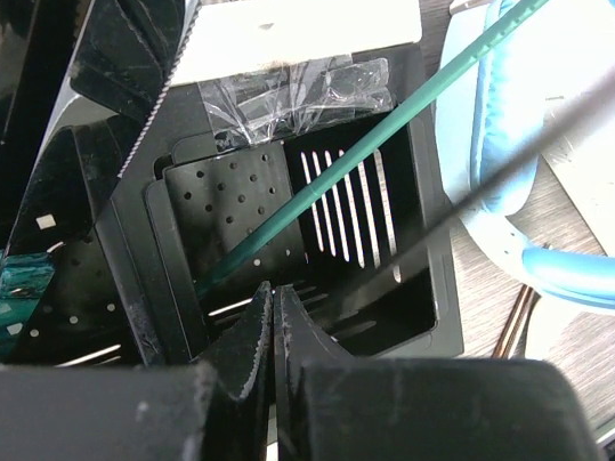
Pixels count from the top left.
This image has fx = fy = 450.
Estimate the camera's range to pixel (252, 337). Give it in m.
Around 0.098 meters.
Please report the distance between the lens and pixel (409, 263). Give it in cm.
Its depth is about 15.9 centimeters.
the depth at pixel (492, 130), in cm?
Approximately 22.7 centimeters.
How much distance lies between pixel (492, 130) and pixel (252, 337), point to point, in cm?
It comes to 18.1 centimeters.
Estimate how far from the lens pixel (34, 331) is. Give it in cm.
About 20.1 centimeters.
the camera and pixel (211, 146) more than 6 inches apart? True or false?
False
